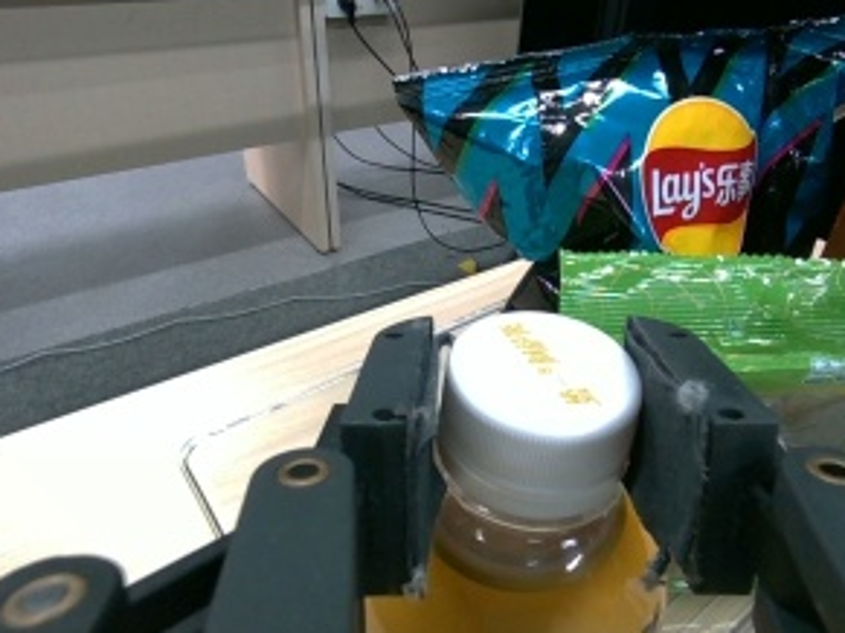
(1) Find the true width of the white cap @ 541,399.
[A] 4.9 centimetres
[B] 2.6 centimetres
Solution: B
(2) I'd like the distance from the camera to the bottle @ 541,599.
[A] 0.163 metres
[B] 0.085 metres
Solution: B
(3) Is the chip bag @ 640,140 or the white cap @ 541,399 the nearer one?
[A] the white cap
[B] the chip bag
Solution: A
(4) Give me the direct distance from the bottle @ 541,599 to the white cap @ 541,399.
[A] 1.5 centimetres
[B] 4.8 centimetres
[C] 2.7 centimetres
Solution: C
